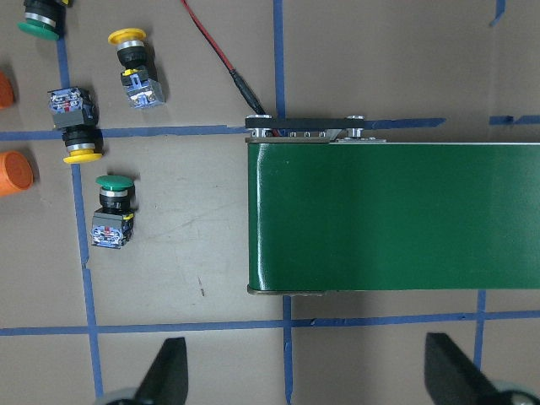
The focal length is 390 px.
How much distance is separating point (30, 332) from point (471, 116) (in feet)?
1.929

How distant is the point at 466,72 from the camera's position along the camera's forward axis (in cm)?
43.8

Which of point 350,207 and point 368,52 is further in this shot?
point 368,52

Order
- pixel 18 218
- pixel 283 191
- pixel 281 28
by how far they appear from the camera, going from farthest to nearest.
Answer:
pixel 18 218, pixel 281 28, pixel 283 191

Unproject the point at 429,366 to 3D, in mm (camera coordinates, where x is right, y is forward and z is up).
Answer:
(57, 141, -59)

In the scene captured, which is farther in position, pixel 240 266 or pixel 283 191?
pixel 240 266

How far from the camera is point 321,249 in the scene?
39.4cm

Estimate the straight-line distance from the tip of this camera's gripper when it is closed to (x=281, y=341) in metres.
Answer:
0.348

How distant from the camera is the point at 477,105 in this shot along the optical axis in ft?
1.457

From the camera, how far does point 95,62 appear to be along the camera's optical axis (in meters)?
0.434

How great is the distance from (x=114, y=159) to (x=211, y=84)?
141 mm

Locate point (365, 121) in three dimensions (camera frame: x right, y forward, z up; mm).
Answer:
(106, 446, 94)

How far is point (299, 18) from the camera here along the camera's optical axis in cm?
42.7

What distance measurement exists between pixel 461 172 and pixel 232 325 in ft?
1.027

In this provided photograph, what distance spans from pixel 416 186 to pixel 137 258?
32.6cm

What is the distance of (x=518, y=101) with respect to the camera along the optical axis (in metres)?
0.444

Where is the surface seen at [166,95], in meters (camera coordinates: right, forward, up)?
(-0.119, 0.440, 0.122)

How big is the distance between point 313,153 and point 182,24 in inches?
8.17

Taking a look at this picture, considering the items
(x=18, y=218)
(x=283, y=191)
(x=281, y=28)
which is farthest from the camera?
(x=18, y=218)

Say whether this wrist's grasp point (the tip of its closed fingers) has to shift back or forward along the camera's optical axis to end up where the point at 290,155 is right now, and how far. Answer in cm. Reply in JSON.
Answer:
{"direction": "forward", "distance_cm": 21.9}

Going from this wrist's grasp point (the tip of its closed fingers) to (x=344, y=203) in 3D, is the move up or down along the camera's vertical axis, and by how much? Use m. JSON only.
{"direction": "up", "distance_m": 0.058}

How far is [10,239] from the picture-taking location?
1.527 feet

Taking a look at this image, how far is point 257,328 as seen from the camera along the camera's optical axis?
1.594ft

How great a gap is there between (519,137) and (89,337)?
56.7 cm

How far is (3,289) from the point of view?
0.474 metres

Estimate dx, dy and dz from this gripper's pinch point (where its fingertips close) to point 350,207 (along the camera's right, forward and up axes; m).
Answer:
(0.065, 0.228, 0.054)

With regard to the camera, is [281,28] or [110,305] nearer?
[281,28]
